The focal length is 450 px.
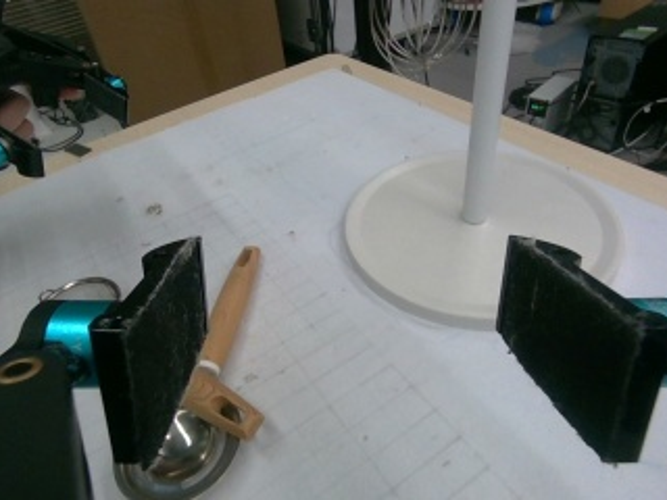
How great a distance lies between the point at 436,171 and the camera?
0.43m

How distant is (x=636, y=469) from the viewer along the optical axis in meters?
0.23

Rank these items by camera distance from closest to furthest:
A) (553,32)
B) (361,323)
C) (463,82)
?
(361,323) < (463,82) < (553,32)

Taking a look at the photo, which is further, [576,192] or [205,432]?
[576,192]

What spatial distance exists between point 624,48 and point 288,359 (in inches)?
59.65

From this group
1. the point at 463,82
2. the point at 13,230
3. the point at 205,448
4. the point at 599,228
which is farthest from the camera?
the point at 463,82

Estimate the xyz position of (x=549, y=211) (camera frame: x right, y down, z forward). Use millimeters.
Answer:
(169, -30, 366)

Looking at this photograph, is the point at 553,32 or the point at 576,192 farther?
the point at 553,32

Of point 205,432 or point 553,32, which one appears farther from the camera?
point 553,32

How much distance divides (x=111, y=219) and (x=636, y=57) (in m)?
1.50

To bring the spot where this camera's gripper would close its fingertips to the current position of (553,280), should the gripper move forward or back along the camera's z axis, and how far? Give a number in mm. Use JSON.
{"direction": "back", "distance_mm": 24}

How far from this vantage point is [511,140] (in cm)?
48.1

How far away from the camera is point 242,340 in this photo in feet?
1.04

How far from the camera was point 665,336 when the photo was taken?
6.7 cm

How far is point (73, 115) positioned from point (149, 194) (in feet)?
6.22

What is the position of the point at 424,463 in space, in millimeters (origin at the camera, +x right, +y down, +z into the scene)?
(48, 113, 243)

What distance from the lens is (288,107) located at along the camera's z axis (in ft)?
1.96

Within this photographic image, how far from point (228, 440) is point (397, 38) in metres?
2.44

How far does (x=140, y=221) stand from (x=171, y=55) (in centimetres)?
156.9

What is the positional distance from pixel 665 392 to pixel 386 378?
153 mm

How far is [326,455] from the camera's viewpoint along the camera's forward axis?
251 mm

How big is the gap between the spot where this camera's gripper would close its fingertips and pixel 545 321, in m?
0.04

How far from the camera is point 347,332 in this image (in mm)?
313

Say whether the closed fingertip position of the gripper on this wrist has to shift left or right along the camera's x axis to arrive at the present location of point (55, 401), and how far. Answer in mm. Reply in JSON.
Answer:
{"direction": "left", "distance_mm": 37}

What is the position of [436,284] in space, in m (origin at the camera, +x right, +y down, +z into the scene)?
(0.072, 0.024, 0.322)

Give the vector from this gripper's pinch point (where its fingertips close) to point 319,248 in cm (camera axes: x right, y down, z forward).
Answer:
(-1.4, -0.7, 26.6)

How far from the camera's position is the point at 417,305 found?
31.2 centimetres
